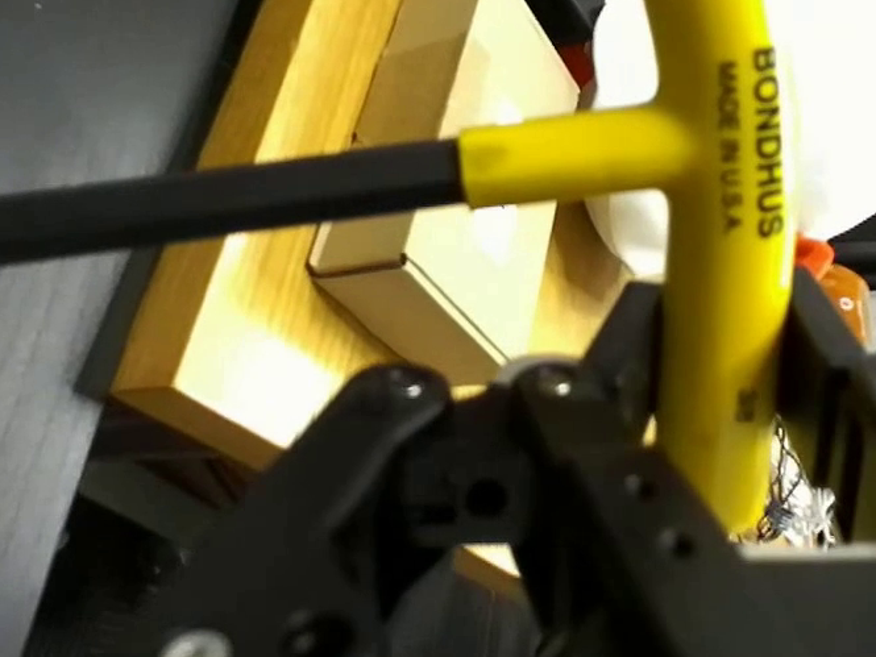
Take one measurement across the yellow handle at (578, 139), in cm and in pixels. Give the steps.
Physical size ≈ 4.4 cm
Endpoints: (460, 141), (792, 137)
Apparent size = √((792 - 460)² + (141 - 137)²) = 332 px
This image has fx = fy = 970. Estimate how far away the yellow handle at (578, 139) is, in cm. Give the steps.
Depth = focal length · physical size / apparent size = 970 · 4.4 / 332 = 12.9 cm
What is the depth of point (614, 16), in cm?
50.6
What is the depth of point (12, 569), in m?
0.25
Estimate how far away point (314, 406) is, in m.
0.34
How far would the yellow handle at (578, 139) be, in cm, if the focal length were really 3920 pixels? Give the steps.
Depth = focal length · physical size / apparent size = 3920 · 4.4 / 332 = 52.0 cm
